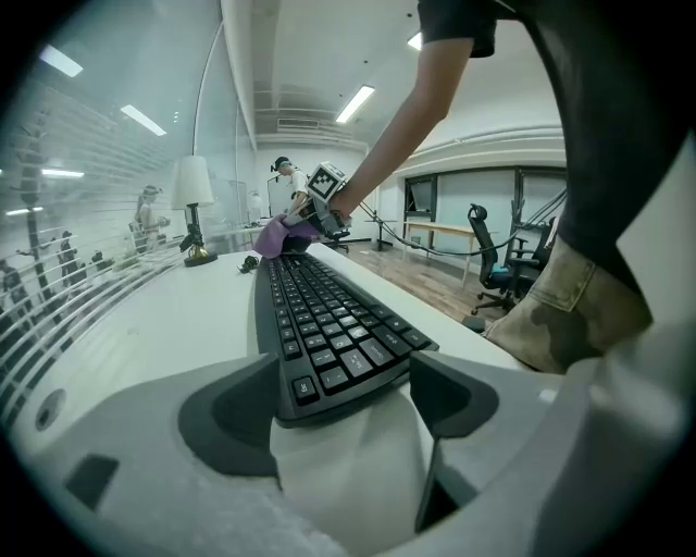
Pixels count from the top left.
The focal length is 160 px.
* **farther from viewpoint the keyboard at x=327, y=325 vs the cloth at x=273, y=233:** The cloth.
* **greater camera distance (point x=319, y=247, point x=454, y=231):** Point x=454, y=231.
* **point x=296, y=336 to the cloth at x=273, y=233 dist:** 35cm.
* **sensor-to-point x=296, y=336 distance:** 14cm.
